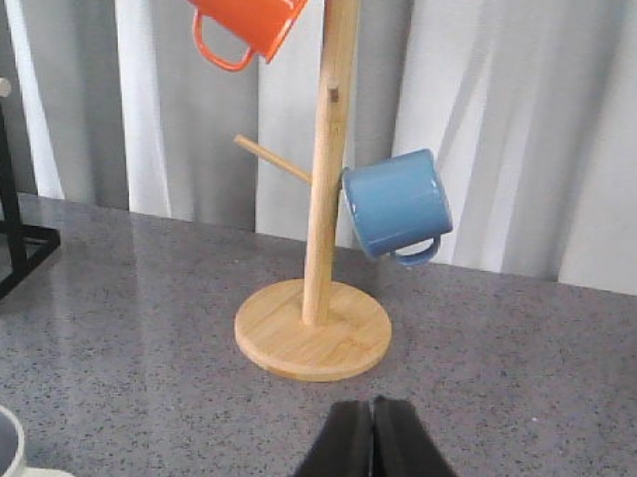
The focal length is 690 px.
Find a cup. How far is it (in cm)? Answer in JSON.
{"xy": [396, 201], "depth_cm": 49.1}
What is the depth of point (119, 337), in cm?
55.4
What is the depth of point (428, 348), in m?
0.587
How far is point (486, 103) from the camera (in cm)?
60.5
